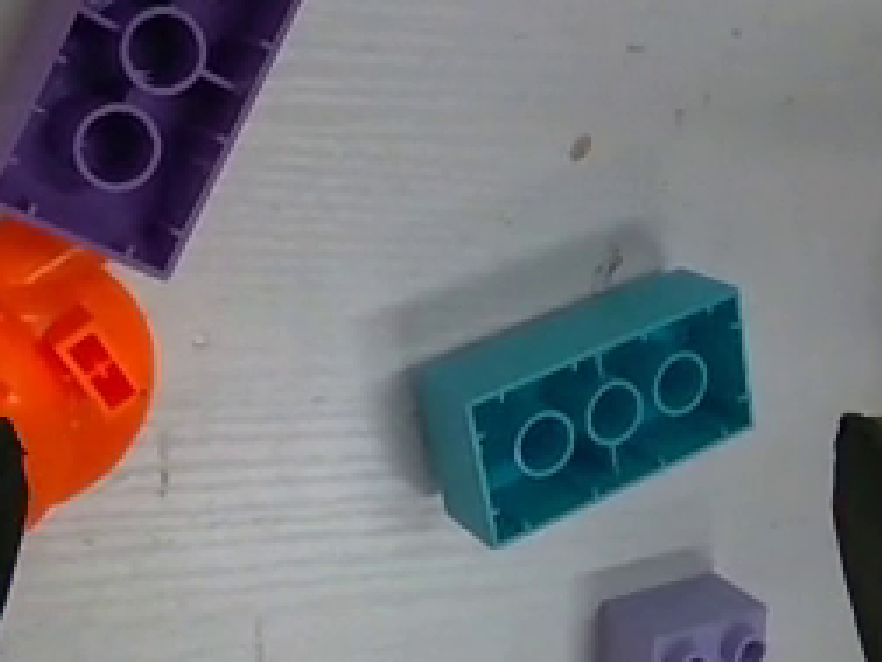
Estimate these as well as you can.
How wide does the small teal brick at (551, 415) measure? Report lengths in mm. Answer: About 36 millimetres.
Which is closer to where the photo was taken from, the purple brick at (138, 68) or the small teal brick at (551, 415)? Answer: The purple brick.
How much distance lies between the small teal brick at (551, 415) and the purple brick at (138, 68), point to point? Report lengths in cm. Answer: About 9.9 centimetres.
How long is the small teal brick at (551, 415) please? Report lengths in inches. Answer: About 2.6 inches.
